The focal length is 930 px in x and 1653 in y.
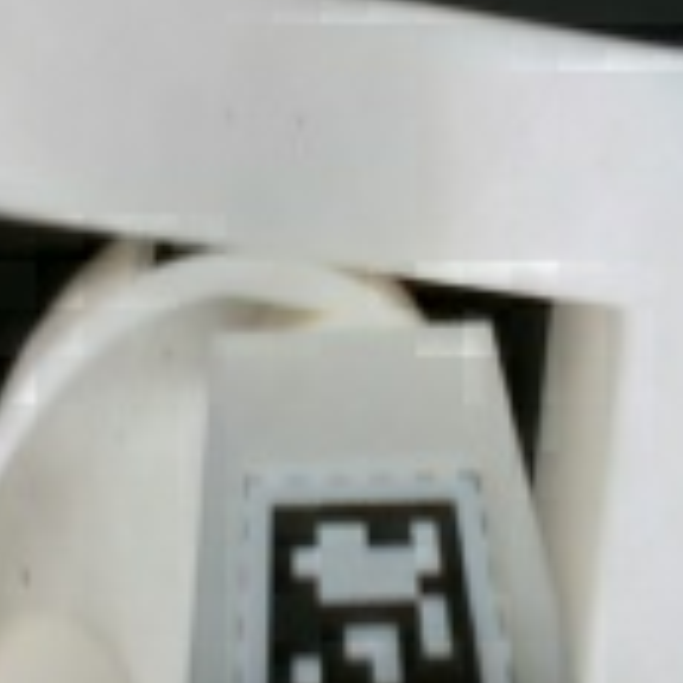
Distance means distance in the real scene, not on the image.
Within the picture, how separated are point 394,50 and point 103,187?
40 millimetres

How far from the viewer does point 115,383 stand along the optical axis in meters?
0.147

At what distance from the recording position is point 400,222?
5.14 inches

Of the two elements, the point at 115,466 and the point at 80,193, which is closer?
the point at 80,193

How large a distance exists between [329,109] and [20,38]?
4.0 cm

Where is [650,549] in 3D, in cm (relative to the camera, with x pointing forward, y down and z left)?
(14.2, 1.8, -4.7)

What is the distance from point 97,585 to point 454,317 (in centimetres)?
6.5

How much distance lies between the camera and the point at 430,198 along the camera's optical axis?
5.14 inches

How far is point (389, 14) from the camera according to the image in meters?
0.126

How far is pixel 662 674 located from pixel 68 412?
0.095m

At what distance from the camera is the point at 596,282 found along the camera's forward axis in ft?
0.444

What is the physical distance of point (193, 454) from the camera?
0.153 m

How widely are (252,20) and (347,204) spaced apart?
0.061 feet

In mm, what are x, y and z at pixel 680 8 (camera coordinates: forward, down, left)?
(162, -31, -57)

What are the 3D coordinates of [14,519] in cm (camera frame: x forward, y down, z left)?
(14.7, 1.6, 5.1)

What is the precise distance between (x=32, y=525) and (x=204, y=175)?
0.157ft

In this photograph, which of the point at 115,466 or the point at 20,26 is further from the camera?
the point at 115,466

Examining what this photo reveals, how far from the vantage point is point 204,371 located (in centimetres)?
15.0

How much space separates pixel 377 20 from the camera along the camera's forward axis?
0.126 m

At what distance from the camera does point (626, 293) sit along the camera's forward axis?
0.136 metres
